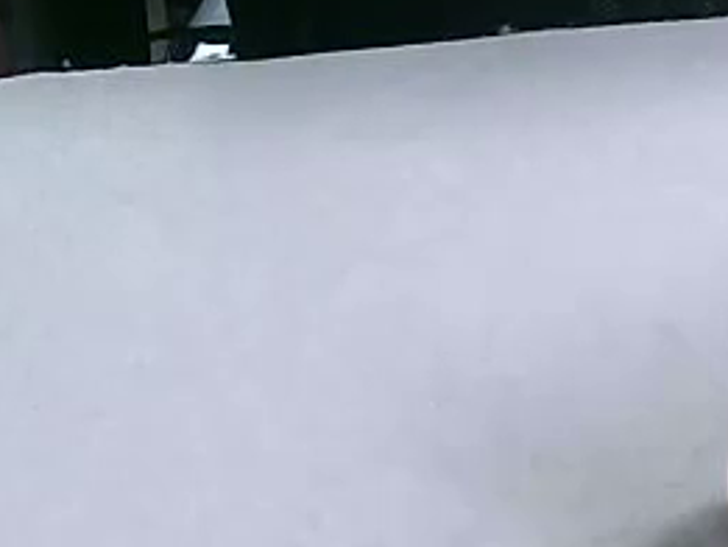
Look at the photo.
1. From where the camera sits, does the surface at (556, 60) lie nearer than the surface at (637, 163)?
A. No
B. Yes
A
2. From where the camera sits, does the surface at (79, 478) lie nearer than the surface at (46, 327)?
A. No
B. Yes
B
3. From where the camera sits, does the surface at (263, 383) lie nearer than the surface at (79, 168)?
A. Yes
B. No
A
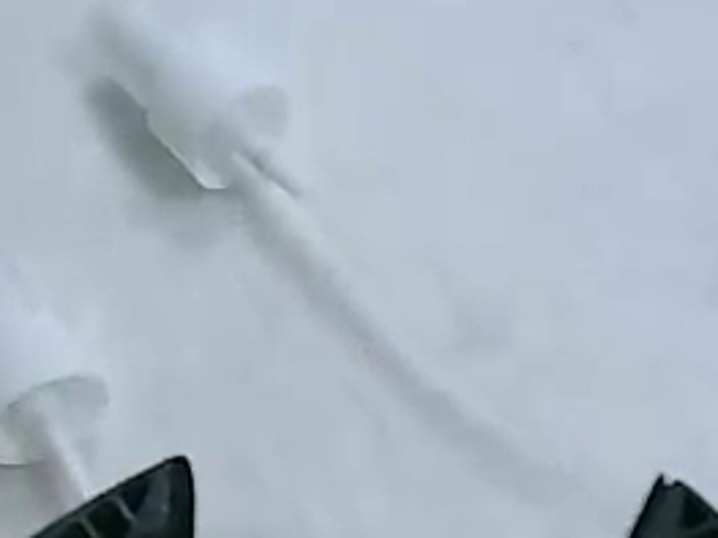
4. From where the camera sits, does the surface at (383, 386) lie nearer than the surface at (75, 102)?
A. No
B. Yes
B
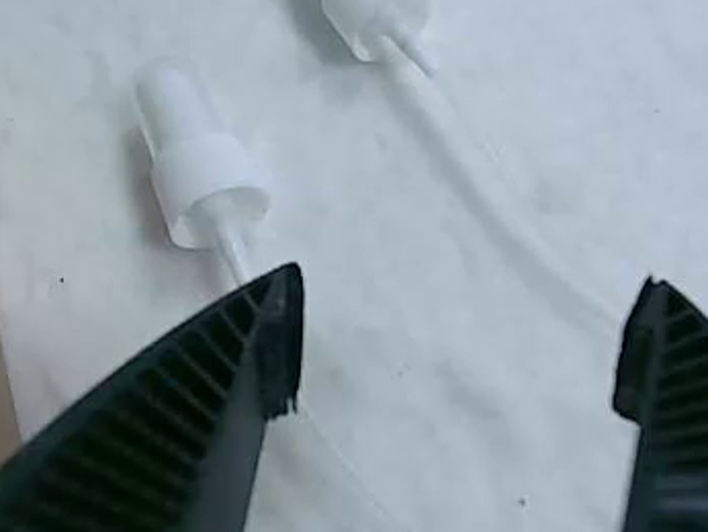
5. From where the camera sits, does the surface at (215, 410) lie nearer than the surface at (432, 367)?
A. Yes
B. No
A
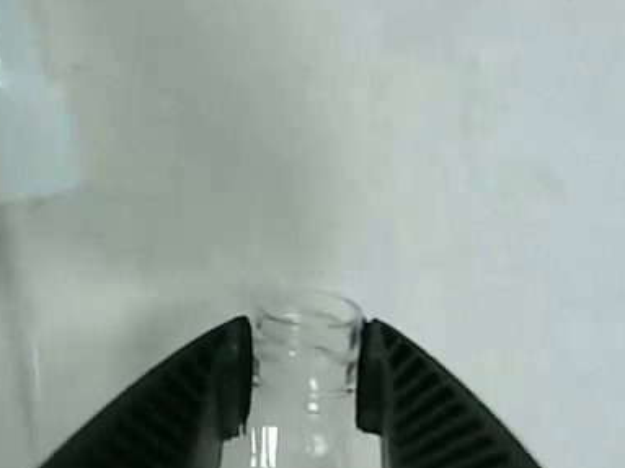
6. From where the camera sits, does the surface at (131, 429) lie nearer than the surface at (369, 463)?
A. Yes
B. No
A
